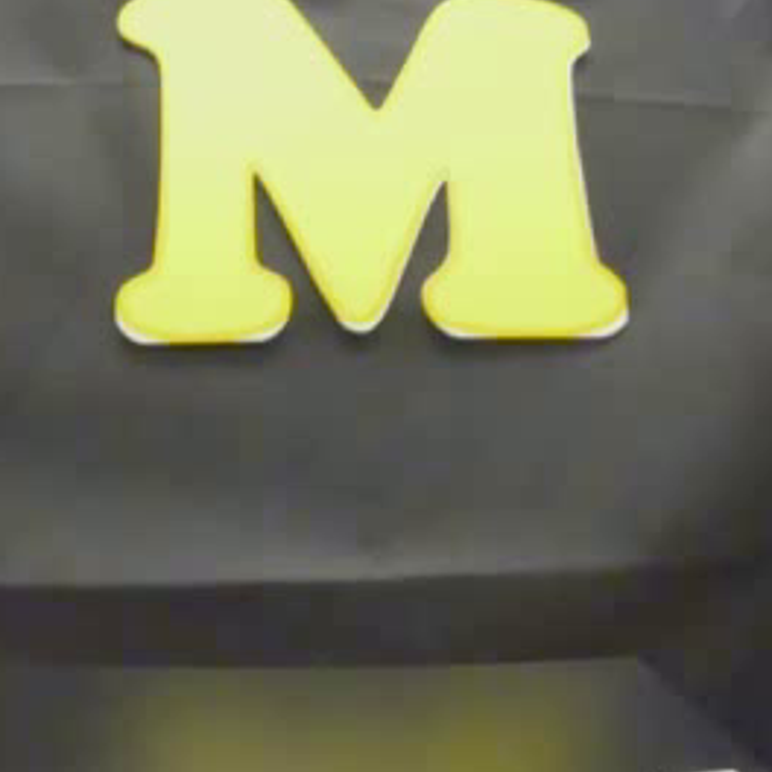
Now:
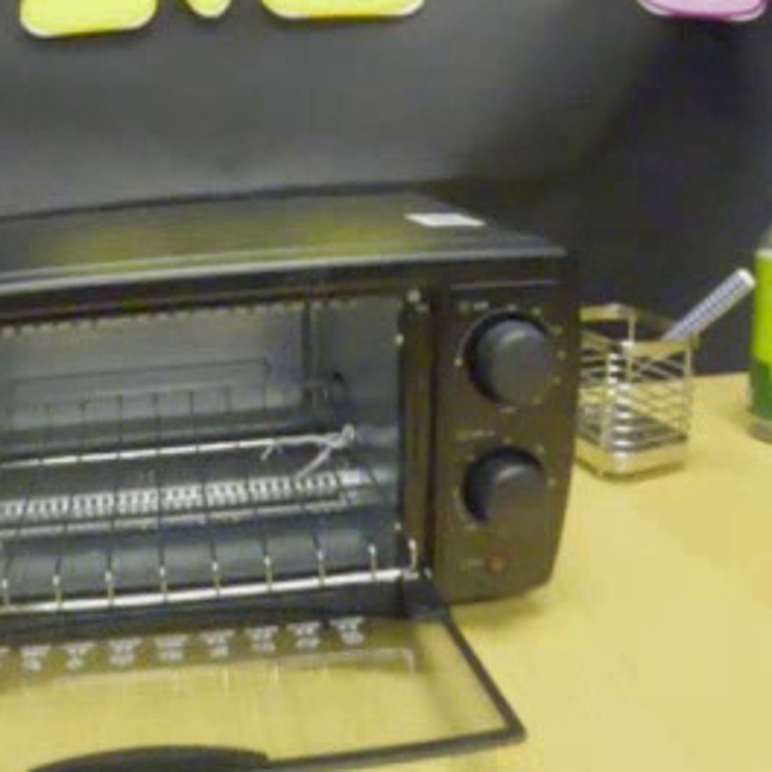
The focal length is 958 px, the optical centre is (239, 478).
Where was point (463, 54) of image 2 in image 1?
[670, 392]
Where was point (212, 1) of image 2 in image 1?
[363, 309]
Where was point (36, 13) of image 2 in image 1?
[136, 310]
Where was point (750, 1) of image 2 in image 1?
out of view
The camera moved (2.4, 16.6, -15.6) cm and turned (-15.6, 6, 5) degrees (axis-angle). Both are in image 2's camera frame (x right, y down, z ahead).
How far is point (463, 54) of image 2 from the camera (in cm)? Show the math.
Same point in image 1: (670, 392)
Lens distortion: too large to triangulate
Depth ≈ 73.8 cm
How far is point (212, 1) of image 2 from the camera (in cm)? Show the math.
Same point in image 1: (363, 309)
Lens distortion: too large to triangulate
Depth ≈ 70.5 cm
